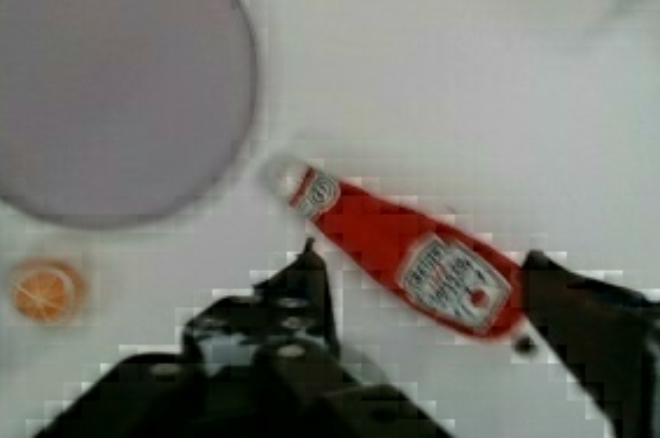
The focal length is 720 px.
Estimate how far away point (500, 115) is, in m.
0.57
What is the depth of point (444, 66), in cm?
57.2
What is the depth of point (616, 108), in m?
0.58
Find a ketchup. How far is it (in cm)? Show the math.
Location: (444, 271)
Endpoints: (382, 286), (419, 213)
Span in the image = √((419 - 382)² + (286 - 213)²) = 82 px
Actual span ≈ 6.1 cm
Distance = focal length · actual span / span in the image = 720 · 6.1 / 82 = 53.6 cm
